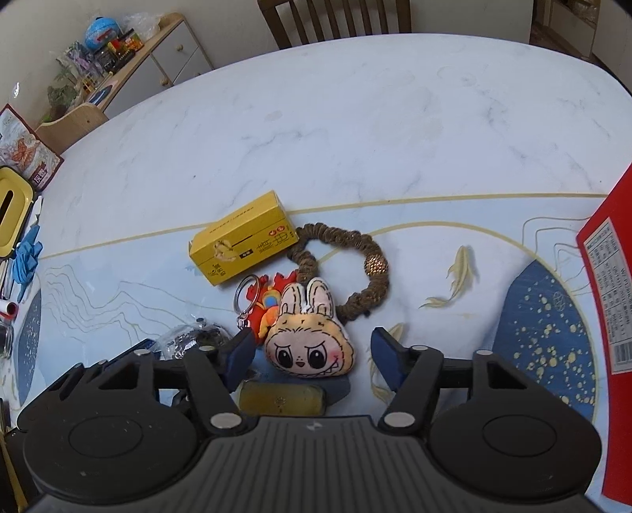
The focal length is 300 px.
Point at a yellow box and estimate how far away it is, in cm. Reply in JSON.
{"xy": [244, 238], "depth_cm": 18.6}
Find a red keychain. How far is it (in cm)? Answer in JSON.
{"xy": [263, 308], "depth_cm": 18.4}
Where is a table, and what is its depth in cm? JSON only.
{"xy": [356, 130], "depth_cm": 24.4}
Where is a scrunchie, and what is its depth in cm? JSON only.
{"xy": [356, 272], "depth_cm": 19.0}
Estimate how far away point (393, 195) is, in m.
0.207
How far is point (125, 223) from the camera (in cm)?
28.1
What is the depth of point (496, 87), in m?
0.229
